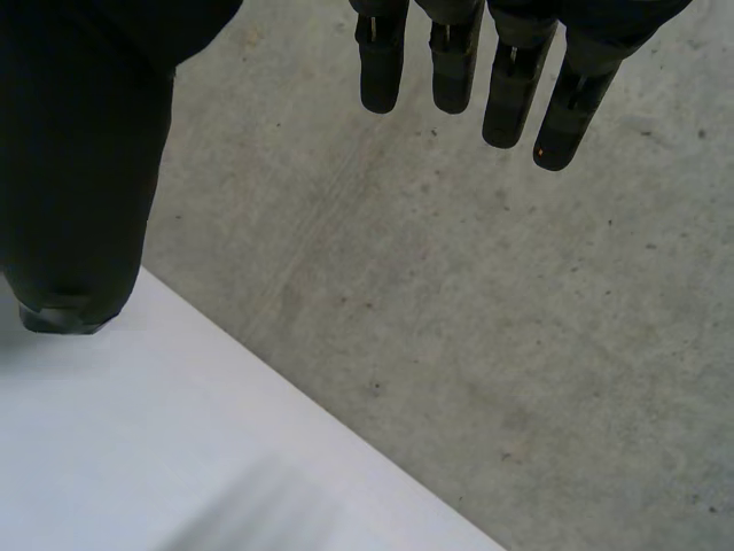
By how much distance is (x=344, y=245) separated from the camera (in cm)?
67.2

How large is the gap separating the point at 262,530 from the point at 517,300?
0.42 meters

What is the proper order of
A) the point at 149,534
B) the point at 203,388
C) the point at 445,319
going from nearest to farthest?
the point at 149,534, the point at 203,388, the point at 445,319

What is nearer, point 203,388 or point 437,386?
point 203,388

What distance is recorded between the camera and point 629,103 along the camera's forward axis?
0.58 metres

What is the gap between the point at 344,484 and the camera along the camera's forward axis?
0.53 m

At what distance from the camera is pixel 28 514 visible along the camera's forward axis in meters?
0.29

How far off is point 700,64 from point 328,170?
50.0 cm

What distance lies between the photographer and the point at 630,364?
58.3cm

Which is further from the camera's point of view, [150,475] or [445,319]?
[445,319]

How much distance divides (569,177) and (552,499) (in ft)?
1.43

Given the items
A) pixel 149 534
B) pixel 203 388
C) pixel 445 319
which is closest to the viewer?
pixel 149 534

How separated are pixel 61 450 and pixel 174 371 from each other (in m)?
0.19

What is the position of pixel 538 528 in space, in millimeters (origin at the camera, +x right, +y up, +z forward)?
(239, -350, 610)

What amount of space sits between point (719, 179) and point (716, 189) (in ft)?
0.04

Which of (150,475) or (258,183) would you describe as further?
(258,183)

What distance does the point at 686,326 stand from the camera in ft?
1.86

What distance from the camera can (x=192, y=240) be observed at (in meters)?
0.73

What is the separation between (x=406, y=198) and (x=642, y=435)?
0.44 m

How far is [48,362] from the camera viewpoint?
0.42 metres

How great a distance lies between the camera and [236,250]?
71.3 centimetres

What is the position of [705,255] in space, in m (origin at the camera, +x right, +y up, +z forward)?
(0.431, 0.021, 0.562)

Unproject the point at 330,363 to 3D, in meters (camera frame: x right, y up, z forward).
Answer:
(-0.048, -0.137, 0.678)
